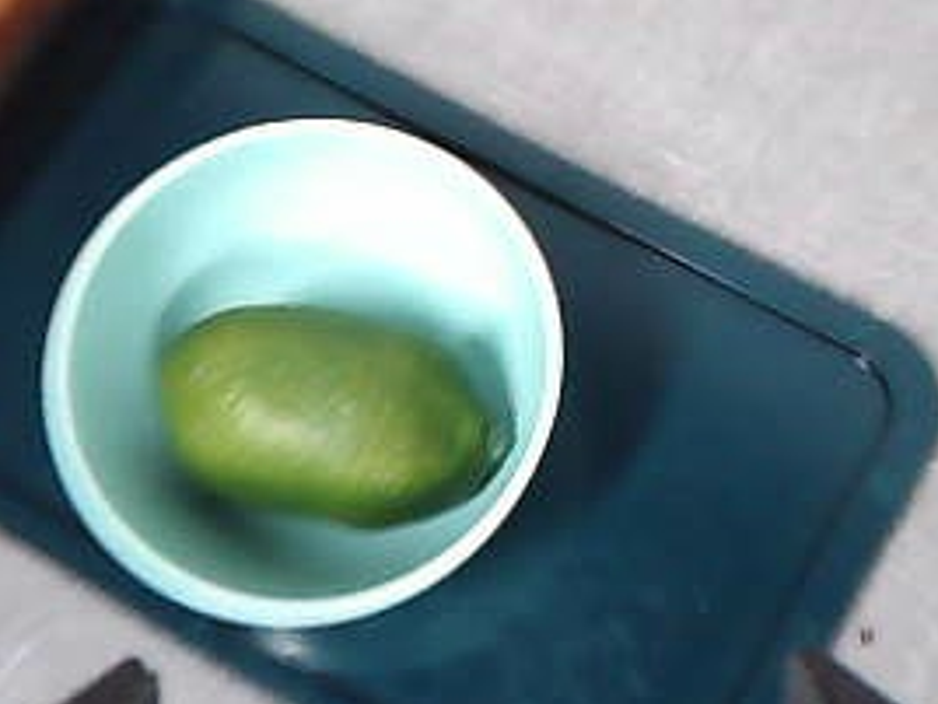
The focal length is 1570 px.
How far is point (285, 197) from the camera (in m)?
0.398
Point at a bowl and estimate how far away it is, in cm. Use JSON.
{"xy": [327, 211], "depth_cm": 40.2}
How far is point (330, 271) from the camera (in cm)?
41.3
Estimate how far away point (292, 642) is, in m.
0.402
